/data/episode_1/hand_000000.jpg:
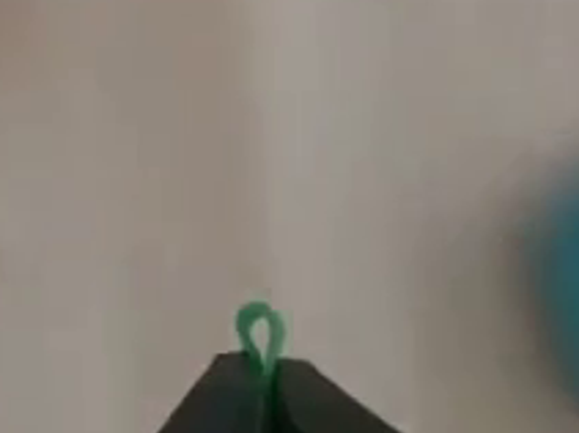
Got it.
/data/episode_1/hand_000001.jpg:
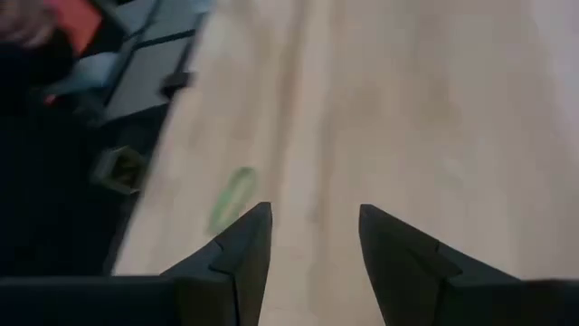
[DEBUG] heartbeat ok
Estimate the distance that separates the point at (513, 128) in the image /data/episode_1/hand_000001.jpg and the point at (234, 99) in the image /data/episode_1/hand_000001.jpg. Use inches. 11.5 in
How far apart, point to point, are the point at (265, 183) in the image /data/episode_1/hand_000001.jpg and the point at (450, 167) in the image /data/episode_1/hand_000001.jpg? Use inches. 6.7 in
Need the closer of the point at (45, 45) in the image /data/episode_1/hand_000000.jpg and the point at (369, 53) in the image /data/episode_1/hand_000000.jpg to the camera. the point at (45, 45) in the image /data/episode_1/hand_000000.jpg
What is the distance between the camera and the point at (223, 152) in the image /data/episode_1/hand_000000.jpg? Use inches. 10.8 in
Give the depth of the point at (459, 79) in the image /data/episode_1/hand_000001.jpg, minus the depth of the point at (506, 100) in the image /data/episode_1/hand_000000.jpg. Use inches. -2.3 in
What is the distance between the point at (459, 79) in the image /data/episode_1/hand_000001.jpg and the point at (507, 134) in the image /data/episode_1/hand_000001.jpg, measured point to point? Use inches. 2.7 in
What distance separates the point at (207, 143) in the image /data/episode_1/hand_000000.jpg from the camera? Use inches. 10.8 in
